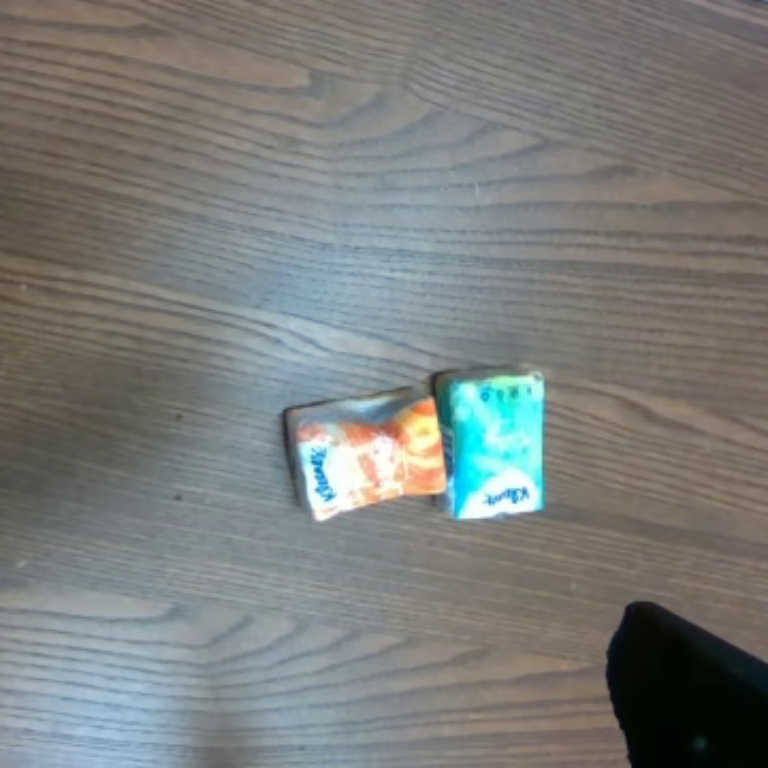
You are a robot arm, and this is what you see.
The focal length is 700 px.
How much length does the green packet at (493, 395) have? approximately 0.076 metres
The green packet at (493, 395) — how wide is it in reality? approximately 0.051 metres
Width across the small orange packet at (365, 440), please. approximately 0.075 metres
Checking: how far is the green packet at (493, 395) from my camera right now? approximately 0.349 metres
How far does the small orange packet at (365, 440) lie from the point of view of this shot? approximately 0.341 metres
